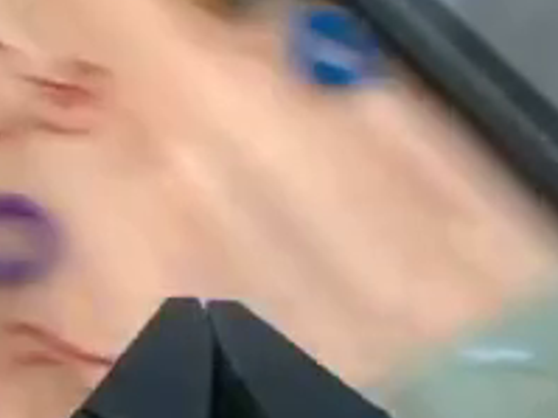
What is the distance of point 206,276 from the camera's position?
0.406 meters

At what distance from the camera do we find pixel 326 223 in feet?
1.443

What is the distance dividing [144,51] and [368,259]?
169 millimetres

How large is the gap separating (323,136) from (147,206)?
106mm

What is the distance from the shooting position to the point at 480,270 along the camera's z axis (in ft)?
1.444

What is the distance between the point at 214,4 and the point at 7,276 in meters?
0.221

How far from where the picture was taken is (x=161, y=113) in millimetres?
464

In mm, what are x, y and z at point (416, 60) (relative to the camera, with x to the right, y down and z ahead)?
(73, -82, 517)

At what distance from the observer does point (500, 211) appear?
467mm

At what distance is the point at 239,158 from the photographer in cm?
45.5

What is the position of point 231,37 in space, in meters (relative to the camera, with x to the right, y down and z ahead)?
(-0.028, -0.096, 0.512)

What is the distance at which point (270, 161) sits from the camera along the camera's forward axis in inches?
18.03

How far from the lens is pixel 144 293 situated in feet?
1.287

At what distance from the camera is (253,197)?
44.1 centimetres

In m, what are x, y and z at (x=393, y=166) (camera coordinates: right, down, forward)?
(0.056, -0.021, 0.472)
